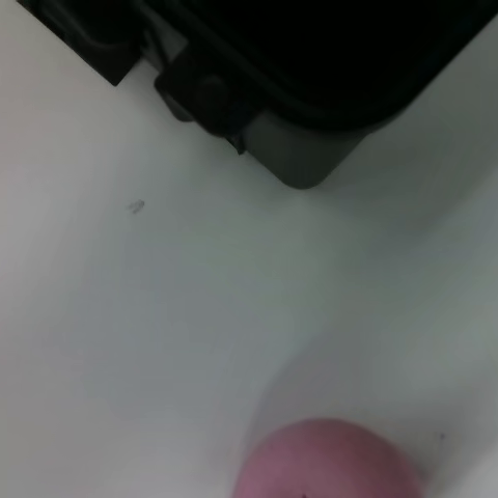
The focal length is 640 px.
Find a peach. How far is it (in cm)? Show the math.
Pixel: (326, 461)
Edge pixels: (246, 458), (408, 458)
Apparent size = 408 - 246 = 162 px
Actual size: about 5.1 cm
Depth = focal length * actual size / apparent size = 640 * 5.1 / 162 = 20.1 cm
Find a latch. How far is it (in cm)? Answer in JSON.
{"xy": [208, 99], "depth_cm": 12.5}
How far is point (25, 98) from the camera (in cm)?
23.1
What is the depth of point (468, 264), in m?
0.214
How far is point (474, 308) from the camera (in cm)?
21.3
